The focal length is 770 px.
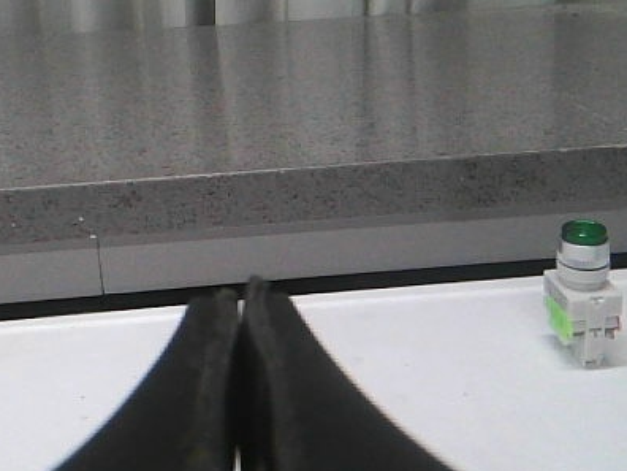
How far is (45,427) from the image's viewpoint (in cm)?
42.4

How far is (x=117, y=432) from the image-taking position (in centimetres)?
8.1

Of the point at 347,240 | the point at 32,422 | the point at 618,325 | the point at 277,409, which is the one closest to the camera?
the point at 277,409

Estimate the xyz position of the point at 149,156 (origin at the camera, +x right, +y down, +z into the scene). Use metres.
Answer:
(-0.116, -0.056, 0.542)

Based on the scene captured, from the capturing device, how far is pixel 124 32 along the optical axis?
1.065 m

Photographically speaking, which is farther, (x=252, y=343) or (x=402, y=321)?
(x=402, y=321)

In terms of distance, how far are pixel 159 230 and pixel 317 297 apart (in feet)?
0.400

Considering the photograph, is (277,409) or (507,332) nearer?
(277,409)

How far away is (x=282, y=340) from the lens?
4.08 inches

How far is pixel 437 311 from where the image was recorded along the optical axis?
21.08 inches

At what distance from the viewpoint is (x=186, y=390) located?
91 mm

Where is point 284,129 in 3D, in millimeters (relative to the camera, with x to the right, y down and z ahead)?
(-22, -82, 596)

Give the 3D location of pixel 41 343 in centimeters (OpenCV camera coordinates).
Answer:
(-17.6, 7.0, 49.9)

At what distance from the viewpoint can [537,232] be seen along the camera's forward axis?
0.560 meters

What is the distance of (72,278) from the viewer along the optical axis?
529 mm

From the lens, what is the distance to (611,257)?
58.3 cm

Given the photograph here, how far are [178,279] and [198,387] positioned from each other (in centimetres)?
46.2

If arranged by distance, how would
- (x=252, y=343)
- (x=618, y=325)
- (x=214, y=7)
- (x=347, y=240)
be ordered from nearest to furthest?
(x=252, y=343) → (x=618, y=325) → (x=347, y=240) → (x=214, y=7)

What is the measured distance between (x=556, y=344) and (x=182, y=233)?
24.4cm

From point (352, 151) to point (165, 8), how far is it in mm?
649

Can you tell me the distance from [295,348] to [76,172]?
1.458 feet

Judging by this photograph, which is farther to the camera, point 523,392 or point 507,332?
point 507,332

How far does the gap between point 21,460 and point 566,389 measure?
29.5 cm
